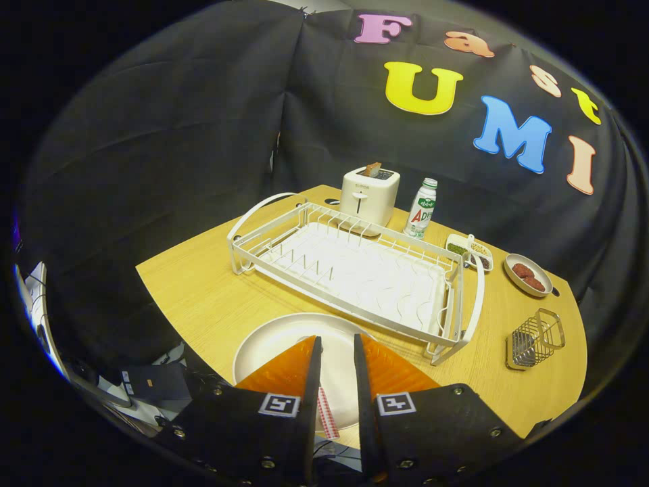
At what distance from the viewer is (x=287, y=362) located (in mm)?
101

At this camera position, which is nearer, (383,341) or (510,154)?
(383,341)

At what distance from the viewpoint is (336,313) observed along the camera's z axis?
0.334 meters

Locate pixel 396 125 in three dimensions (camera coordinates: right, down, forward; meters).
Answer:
(0.283, -0.560, 0.752)

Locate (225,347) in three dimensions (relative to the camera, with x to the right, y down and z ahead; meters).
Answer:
(-0.141, 0.163, 0.255)

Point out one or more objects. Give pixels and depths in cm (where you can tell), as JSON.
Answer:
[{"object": "white wire dish rack", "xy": [355, 270]}, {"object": "small metal wire basket", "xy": [534, 337]}, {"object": "light wooden tabletop", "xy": [206, 297], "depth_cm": 33.7}, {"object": "green cap", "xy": [430, 182], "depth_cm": 48.7}, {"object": "small white toaster", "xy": [370, 196], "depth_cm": 50.7}, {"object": "round white plate", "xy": [270, 348], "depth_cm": 26.0}]

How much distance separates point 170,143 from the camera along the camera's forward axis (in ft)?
1.780

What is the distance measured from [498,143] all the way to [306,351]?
100.4 centimetres

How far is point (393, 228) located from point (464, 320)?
37.0 centimetres

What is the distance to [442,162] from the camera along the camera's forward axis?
74.5 centimetres

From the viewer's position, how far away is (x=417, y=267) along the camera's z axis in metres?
0.448

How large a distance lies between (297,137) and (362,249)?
775 mm

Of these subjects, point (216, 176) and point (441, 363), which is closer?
point (441, 363)

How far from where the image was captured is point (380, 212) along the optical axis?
0.527 metres

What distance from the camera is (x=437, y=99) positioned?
2.031 ft

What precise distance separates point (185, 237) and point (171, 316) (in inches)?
22.82

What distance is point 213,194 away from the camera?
78.5 centimetres

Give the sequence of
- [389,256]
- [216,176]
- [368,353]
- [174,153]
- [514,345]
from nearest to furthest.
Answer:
[368,353], [514,345], [389,256], [174,153], [216,176]
